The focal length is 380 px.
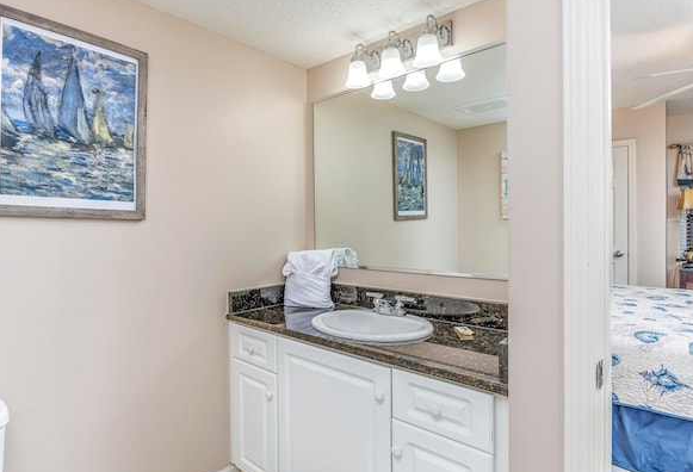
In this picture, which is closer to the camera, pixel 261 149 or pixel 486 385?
pixel 486 385

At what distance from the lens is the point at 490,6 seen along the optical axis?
5.23 ft

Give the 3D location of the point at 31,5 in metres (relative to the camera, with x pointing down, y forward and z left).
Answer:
(-0.82, 1.34, 1.13)

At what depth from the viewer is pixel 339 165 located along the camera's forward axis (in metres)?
2.25

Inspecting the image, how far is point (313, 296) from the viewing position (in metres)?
2.06

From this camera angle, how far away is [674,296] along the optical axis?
8.29ft

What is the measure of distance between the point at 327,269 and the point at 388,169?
654mm

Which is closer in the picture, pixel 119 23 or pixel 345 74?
pixel 119 23

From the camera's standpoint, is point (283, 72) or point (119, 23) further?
point (283, 72)

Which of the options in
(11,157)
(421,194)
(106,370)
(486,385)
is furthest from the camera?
(421,194)

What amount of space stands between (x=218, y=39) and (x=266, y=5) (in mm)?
393

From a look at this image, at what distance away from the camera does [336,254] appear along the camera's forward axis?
7.27ft

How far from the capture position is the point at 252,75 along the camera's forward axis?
2050mm

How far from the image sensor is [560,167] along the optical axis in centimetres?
80

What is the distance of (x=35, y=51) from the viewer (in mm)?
1342

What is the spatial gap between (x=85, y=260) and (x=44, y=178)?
1.10 feet

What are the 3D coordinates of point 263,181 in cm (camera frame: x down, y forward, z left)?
(-30, 211, 46)

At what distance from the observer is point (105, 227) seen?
154 centimetres

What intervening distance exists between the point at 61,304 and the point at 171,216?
54 centimetres

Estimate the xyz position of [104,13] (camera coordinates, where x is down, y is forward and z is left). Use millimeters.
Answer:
(-899, 1520, 979)

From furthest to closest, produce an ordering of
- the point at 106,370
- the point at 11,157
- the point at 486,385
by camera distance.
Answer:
the point at 106,370 → the point at 11,157 → the point at 486,385

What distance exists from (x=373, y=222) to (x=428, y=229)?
33 cm

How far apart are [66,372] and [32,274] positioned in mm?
395
